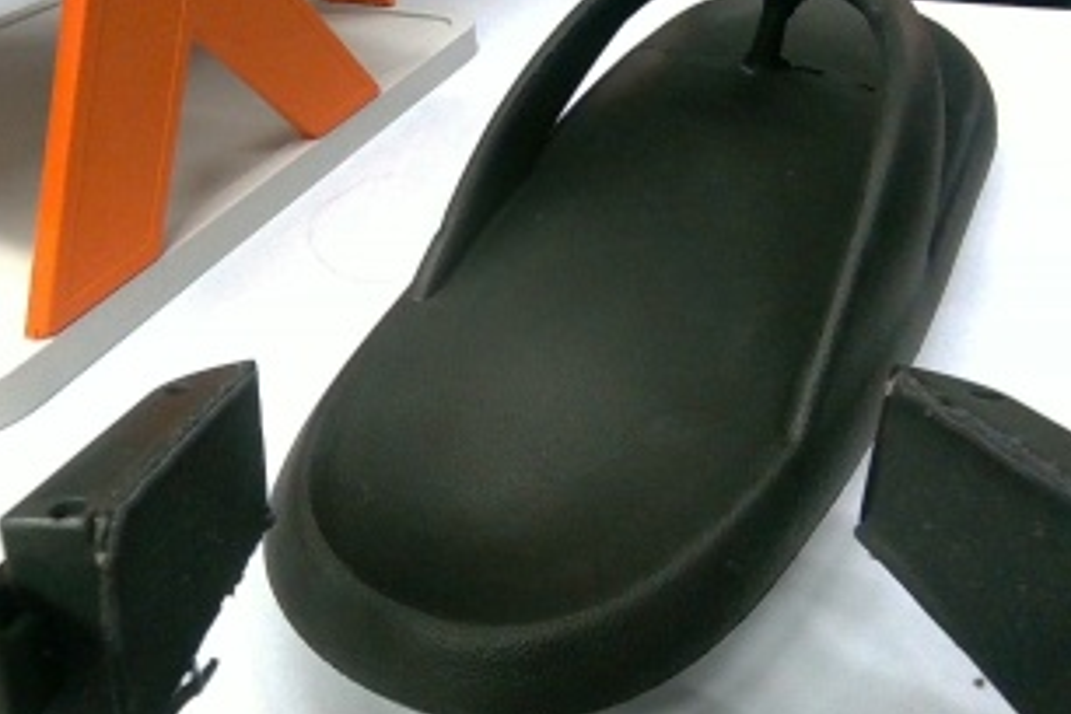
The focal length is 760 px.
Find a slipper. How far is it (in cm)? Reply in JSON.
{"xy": [579, 446], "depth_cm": 13.2}
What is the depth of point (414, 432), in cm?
13.6
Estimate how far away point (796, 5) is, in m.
0.240
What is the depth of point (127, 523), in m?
0.065
